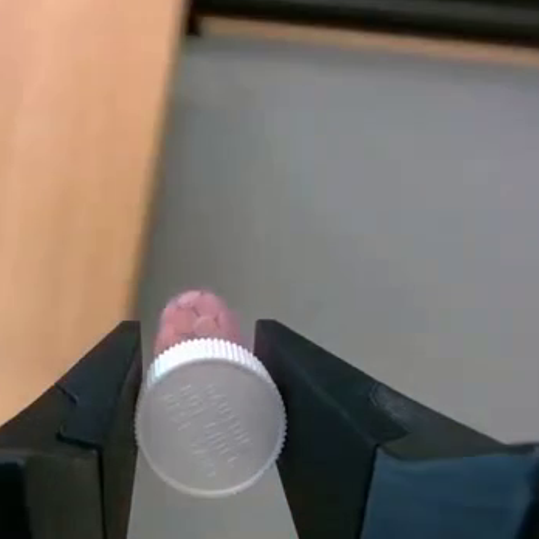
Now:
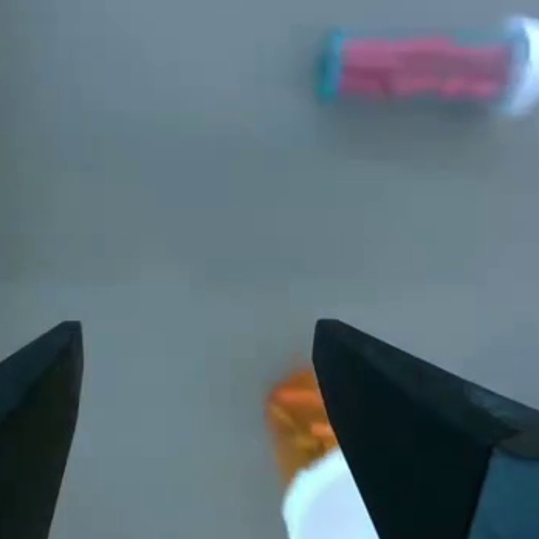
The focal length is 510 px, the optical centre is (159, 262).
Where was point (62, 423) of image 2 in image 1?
on the gripper
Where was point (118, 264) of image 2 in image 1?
out of view
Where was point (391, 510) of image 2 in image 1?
on the gripper
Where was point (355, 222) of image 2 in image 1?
out of view
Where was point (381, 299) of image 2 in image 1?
out of view
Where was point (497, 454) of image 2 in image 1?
on the gripper
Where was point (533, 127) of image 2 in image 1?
out of view
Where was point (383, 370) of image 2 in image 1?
on the gripper
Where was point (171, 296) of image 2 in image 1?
out of view
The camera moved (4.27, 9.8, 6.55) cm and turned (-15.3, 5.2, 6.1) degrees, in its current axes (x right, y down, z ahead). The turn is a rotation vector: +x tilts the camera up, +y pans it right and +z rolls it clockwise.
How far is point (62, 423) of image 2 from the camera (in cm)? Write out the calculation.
Same point in image 1: it moves with the camera, so can't triangulate
Estimated depth ≈ 8.9 cm
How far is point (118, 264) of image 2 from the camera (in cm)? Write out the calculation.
Same point in image 1: out of view, so can't triangulate
Estimated depth ≈ 19.3 cm
